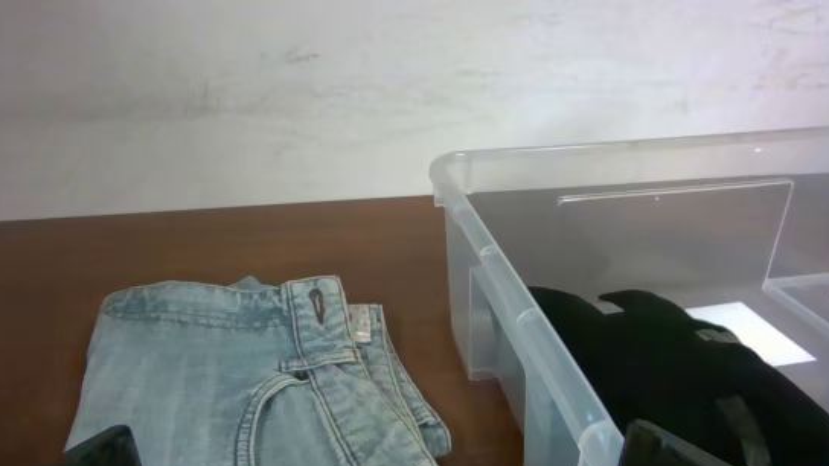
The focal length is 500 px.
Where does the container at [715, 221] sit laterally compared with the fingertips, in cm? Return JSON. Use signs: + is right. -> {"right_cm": 26.1}
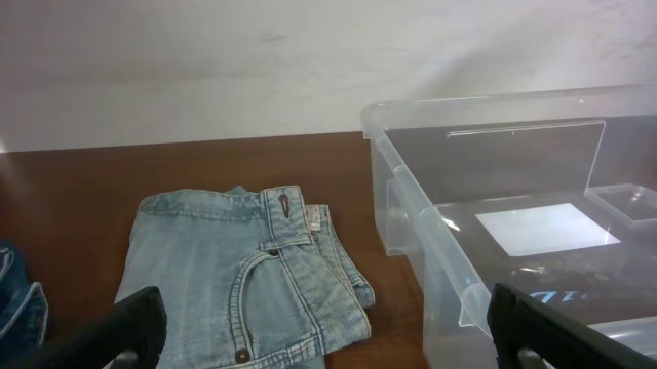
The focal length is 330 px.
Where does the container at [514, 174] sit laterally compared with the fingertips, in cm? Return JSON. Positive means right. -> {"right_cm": 22.3}
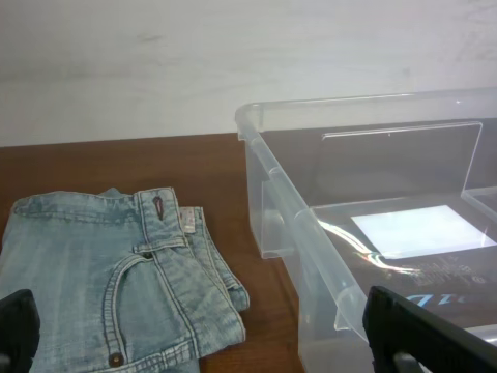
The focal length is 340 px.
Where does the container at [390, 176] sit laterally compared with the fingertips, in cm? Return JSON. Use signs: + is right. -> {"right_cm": 22.3}
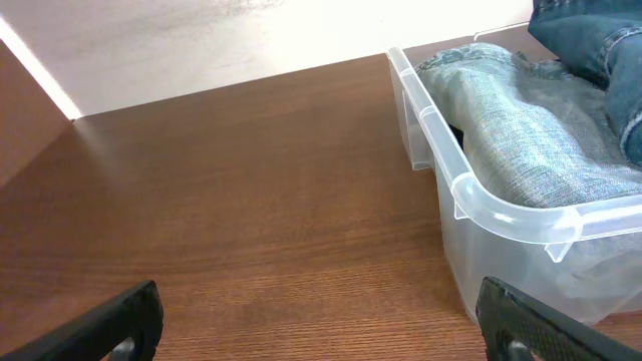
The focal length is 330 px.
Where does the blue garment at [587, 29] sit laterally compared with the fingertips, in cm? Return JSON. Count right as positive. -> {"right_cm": 17.9}
